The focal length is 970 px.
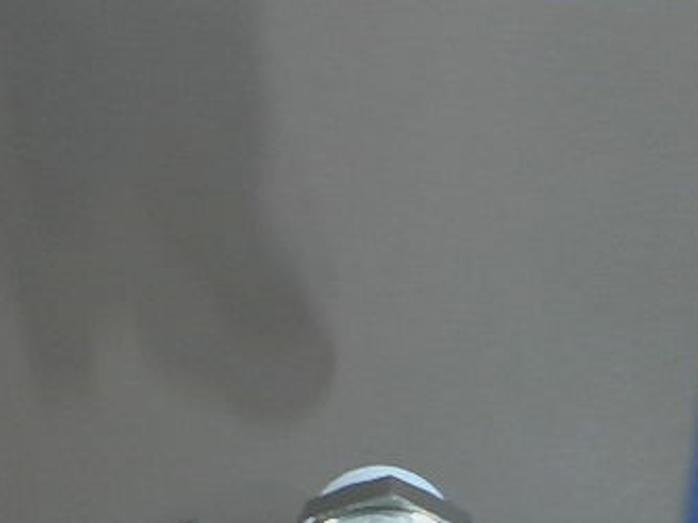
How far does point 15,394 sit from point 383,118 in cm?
11.8

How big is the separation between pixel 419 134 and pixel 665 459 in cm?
11.0

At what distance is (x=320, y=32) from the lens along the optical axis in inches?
9.40

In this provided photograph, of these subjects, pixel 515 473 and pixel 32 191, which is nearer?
pixel 32 191

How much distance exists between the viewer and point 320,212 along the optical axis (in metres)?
0.247

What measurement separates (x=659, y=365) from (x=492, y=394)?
0.147 feet

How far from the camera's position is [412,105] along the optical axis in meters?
0.244

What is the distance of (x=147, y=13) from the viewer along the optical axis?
0.769ft

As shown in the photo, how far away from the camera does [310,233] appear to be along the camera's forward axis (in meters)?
0.248

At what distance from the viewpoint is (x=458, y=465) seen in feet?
0.861

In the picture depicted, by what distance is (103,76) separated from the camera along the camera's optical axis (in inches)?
9.31

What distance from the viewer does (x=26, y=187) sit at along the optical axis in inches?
9.45

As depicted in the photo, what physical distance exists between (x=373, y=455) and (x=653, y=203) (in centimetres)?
9.8

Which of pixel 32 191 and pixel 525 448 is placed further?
pixel 525 448

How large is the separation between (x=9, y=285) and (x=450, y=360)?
4.53 inches

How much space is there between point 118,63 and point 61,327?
69 mm

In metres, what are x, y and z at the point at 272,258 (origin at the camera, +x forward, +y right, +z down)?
(0.248, -0.020, -0.001)

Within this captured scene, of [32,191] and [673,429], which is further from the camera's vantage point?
[673,429]

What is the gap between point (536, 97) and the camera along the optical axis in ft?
0.808

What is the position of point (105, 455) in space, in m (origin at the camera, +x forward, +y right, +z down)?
(0.255, -0.063, 0.050)

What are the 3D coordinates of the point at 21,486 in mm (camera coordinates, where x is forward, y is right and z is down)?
(254, -85, 58)
